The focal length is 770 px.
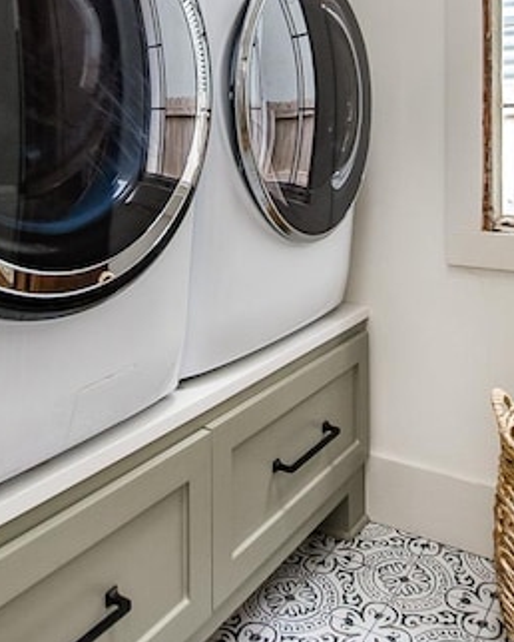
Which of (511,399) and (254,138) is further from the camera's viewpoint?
(511,399)

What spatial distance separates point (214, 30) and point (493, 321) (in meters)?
0.94

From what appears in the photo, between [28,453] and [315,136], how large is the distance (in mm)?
848

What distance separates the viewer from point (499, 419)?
149cm

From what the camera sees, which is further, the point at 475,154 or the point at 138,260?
the point at 475,154

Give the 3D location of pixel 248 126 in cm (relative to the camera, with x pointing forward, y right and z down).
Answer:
(129, -1, -34)

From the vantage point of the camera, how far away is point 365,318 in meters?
1.90

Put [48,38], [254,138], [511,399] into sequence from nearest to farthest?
[48,38], [254,138], [511,399]

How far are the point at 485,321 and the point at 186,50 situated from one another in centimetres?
101

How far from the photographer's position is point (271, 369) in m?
1.47

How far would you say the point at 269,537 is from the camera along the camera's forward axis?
150cm

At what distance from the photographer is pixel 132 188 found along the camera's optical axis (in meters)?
1.05

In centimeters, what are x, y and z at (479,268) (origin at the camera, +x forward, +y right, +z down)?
(177, 52, -13)

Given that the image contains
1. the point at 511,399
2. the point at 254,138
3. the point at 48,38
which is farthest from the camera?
the point at 511,399

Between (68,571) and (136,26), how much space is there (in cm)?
74

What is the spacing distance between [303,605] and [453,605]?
12.4 inches

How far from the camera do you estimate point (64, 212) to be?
37.4 inches

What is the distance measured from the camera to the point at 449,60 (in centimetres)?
174

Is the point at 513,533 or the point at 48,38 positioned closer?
the point at 48,38

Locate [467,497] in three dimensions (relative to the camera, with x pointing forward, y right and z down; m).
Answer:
(1.86, 0.50, 0.41)

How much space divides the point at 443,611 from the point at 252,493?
20.5 inches

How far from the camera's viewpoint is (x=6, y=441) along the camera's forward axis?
954 mm

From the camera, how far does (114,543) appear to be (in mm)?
1130
